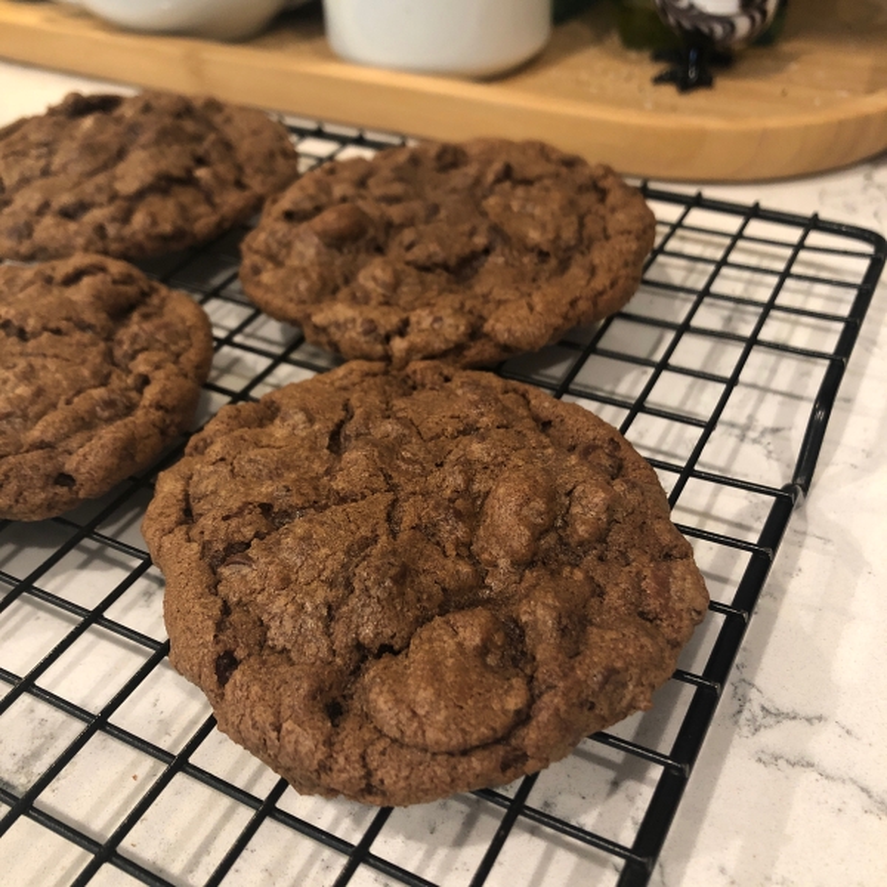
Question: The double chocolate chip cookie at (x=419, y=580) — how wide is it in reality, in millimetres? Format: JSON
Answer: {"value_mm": 100}

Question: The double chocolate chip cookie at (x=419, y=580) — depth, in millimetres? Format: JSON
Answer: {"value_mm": 240}

